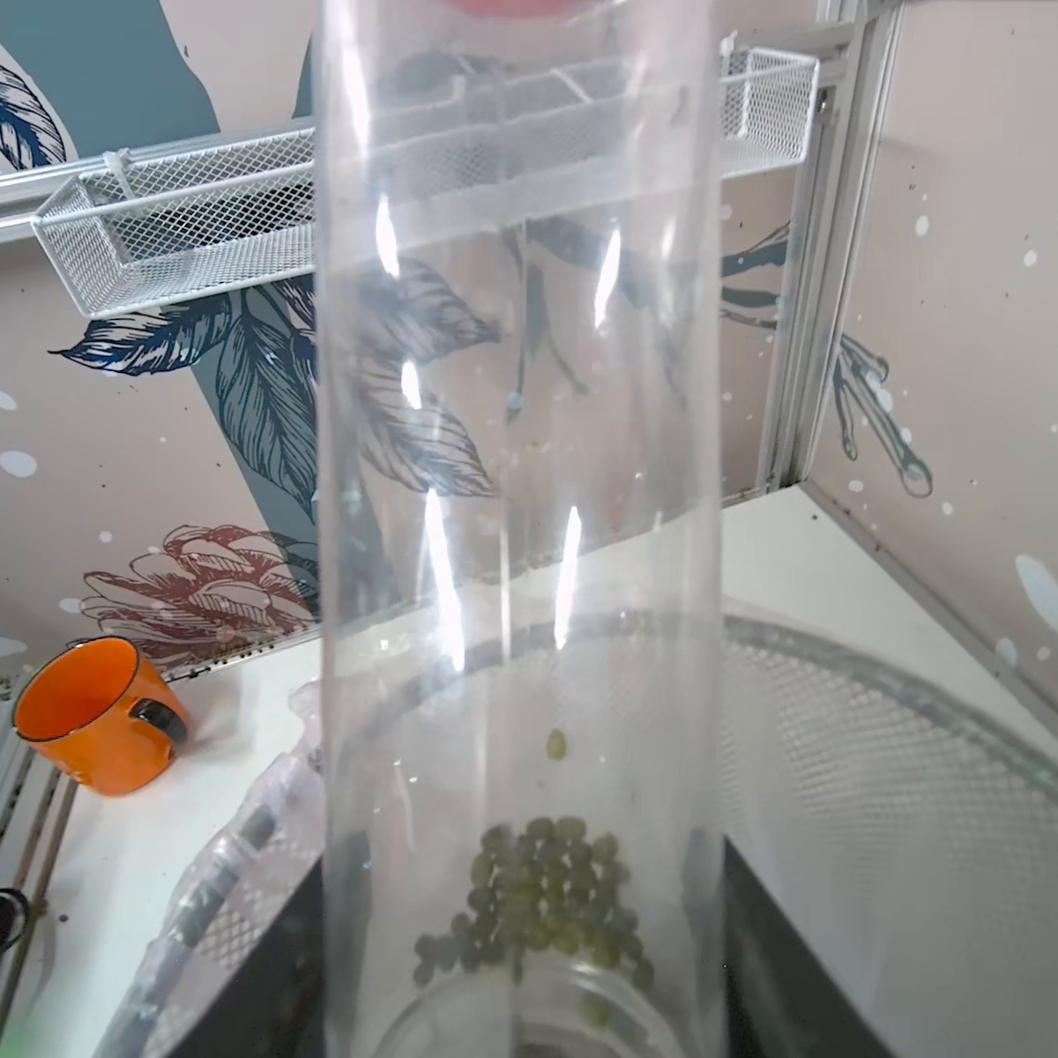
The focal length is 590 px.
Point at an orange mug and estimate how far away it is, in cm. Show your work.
Position in the image: (100, 714)
Edge pixels: (48, 662), (160, 773)
Size in pixels = √((160 − 48)² + (773 − 662)²) = 158 px
Real size ≈ 11.8 cm
Distance from the camera = focal length × real size ÷ size in pixels = 590 × 11.8 ÷ 158 = 44.1 cm
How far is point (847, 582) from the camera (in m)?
0.530
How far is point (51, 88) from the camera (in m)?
0.359
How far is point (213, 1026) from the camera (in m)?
0.061
